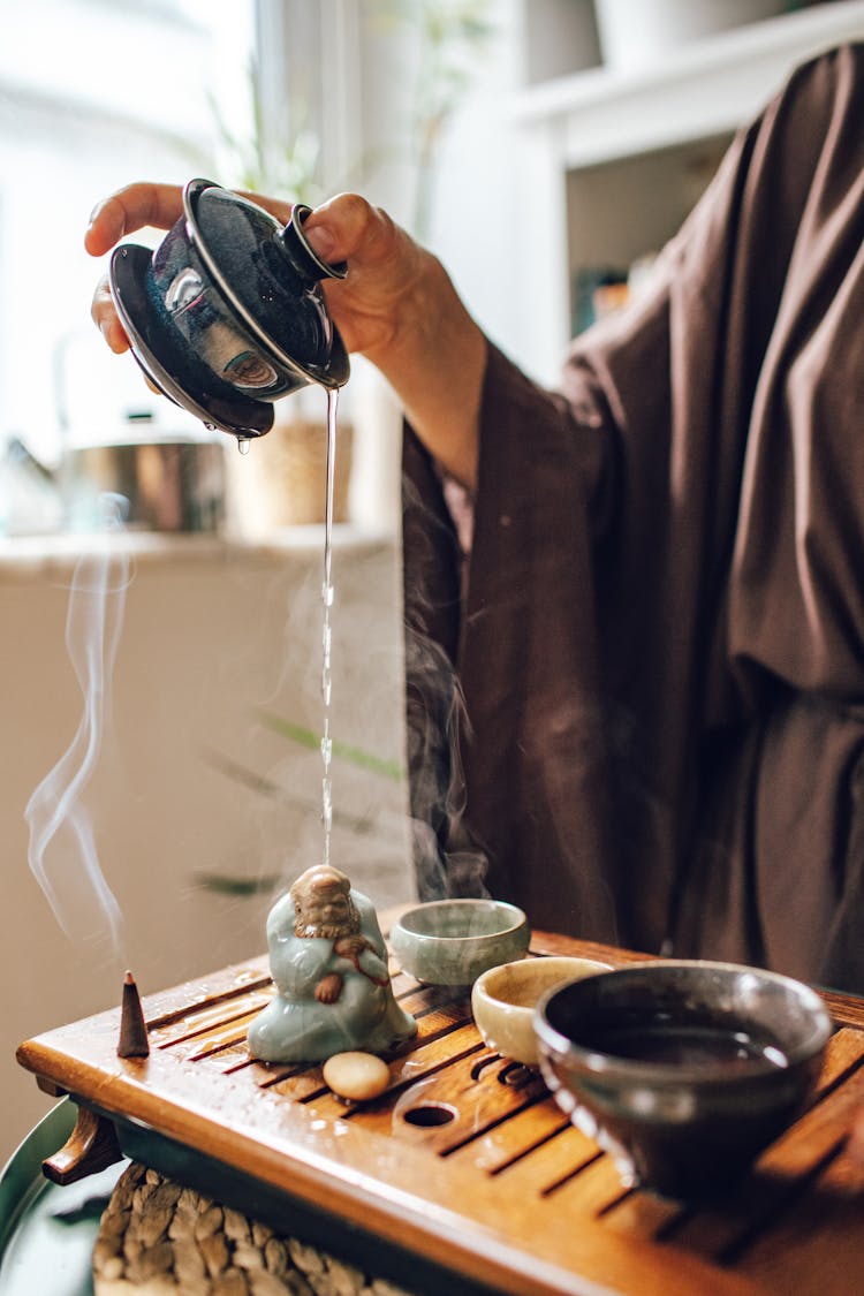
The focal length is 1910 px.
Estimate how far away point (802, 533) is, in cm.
87.5
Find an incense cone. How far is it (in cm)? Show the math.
Position in the image: (133, 1023)
Edges: (130, 972), (134, 1056)
Size in pixels = √((134 - 130)² + (1056 - 972)²) = 84 px
True size ≈ 2.8 cm
Depth = focal length × true size / size in pixels = 1910 × 2.8 / 84 = 63.7 cm
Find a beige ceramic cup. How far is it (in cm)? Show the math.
Position in the image: (520, 1001)
Edges: (482, 1036), (575, 957)
Size in pixels = √((575 - 482)² + (1036 - 957)²) = 122 px
True size ≈ 4.1 cm
Depth = focal length × true size / size in pixels = 1910 × 4.1 / 122 = 64.2 cm
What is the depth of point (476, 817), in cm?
87.8
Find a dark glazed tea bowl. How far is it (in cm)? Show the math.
Position in the image: (682, 1067)
Edges: (542, 1069), (819, 1065)
Size in pixels = √((819 - 542)² + (1069 - 1065)²) = 277 px
True size ≈ 7.9 cm
Depth = focal length × true size / size in pixels = 1910 × 7.9 / 277 = 54.5 cm
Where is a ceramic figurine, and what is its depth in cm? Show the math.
Position in the image: (326, 976)
Edges: (324, 864), (330, 1056)
Size in pixels = √((330 - 324)² + (1056 - 864)²) = 192 px
True size ≈ 6.5 cm
Depth = focal length × true size / size in pixels = 1910 × 6.5 / 192 = 64.7 cm
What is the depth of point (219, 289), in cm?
64.0
